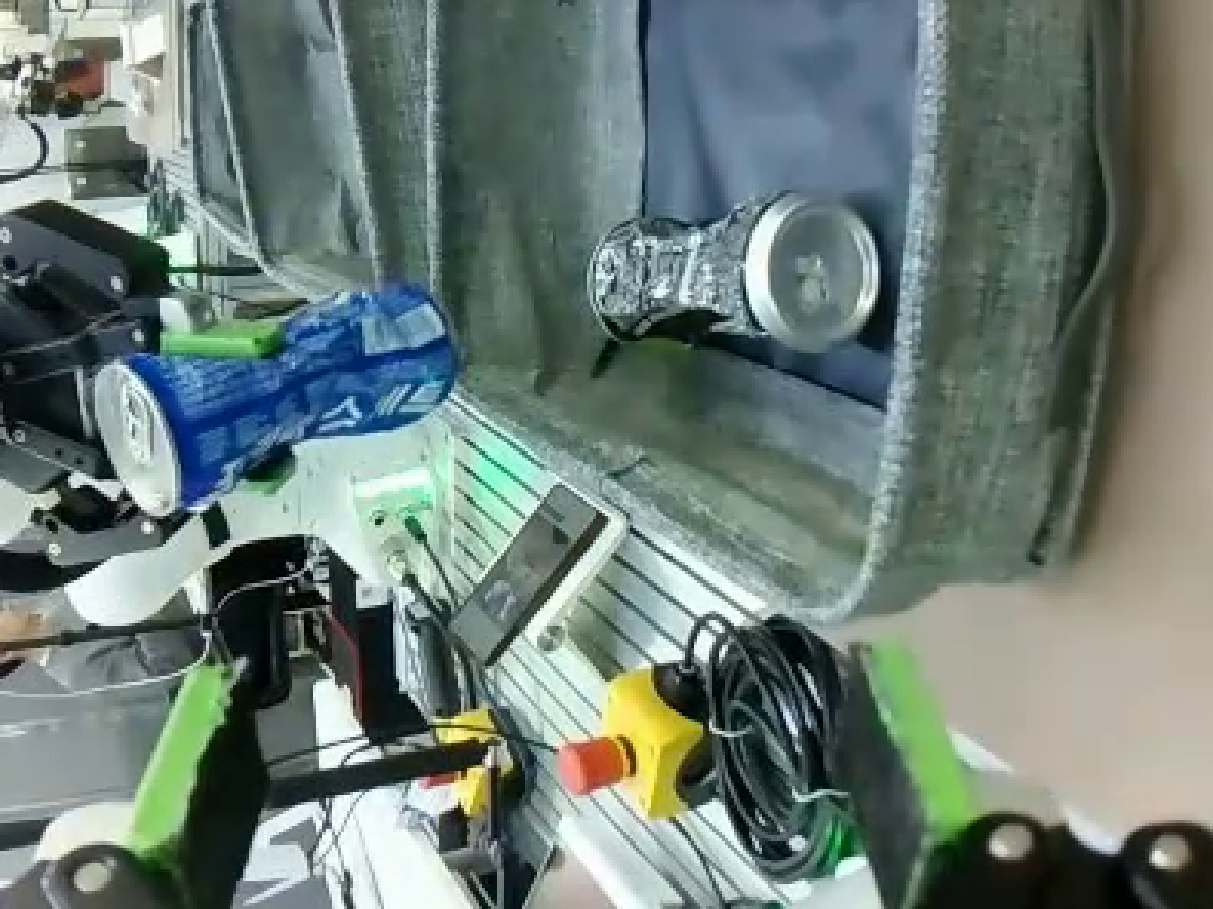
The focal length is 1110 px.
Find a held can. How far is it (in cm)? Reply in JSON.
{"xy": [284, 391], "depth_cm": 37.0}
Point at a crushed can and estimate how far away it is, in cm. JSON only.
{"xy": [747, 271], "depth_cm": 33.4}
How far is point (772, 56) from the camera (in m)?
0.384
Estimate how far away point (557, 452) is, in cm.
39.5
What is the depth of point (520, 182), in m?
0.492
